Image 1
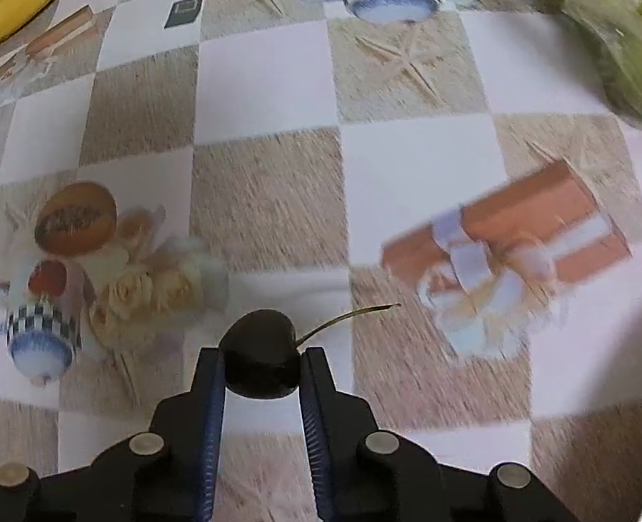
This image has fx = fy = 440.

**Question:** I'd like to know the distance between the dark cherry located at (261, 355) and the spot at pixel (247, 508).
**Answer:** 71 mm

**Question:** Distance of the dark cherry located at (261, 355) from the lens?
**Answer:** 124 mm

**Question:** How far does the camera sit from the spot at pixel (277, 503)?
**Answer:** 146 mm

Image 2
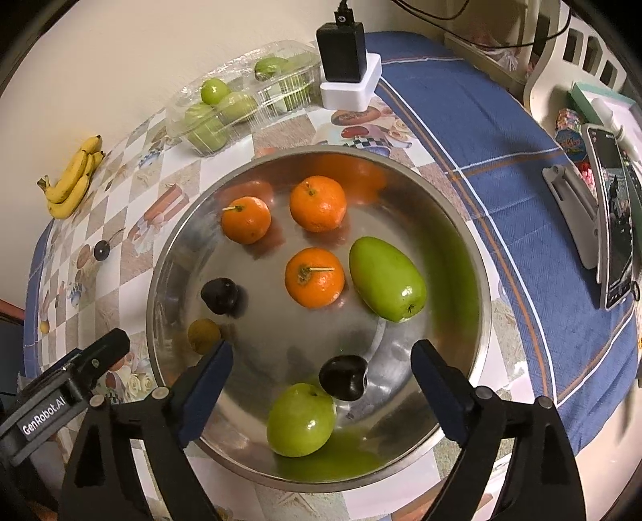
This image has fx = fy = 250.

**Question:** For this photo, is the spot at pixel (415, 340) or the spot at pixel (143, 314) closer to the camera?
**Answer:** The spot at pixel (415, 340)

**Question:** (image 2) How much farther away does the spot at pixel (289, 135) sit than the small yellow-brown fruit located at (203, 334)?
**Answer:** 65 mm

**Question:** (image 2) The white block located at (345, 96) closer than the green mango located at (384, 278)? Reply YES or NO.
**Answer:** NO

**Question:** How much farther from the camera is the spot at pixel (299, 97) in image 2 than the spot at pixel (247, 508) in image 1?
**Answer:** 72 mm

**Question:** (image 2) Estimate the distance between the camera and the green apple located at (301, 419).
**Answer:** 113 mm

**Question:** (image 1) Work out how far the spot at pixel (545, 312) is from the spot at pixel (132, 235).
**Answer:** 174 mm

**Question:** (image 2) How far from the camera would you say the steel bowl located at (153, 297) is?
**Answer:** 159 mm

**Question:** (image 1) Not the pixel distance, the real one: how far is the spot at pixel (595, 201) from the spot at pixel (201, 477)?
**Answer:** 172 mm

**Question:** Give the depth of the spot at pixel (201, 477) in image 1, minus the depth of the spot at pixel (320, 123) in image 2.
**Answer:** -149 mm

